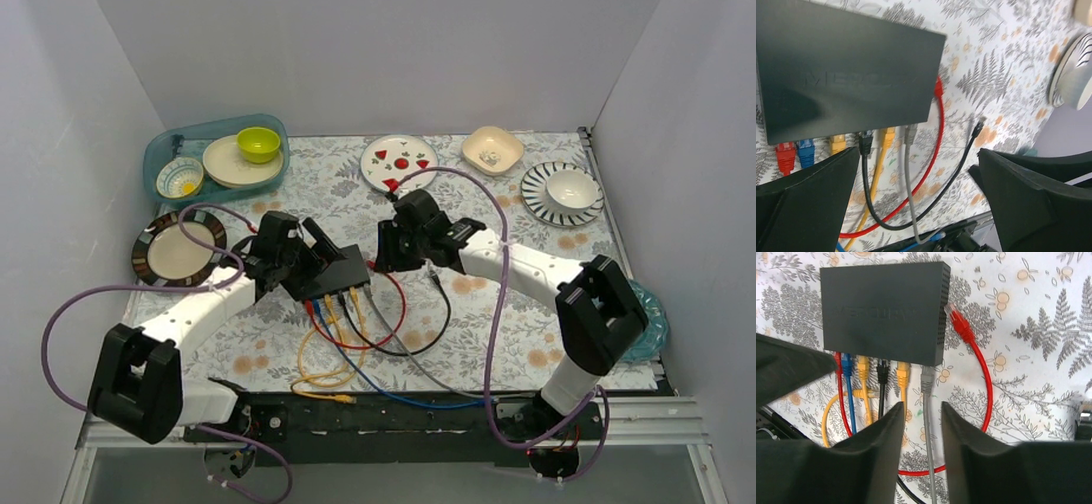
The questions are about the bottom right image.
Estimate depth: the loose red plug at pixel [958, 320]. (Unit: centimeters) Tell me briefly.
Close to 20.3 cm.
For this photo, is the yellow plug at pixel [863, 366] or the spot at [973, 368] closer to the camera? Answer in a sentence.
The spot at [973, 368] is in front.
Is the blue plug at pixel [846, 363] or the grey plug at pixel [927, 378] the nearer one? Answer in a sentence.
The grey plug is closest.
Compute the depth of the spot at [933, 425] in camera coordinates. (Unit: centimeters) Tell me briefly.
Looks like 25.8 cm.
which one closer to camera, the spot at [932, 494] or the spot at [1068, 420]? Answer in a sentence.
The spot at [1068, 420] is closer.
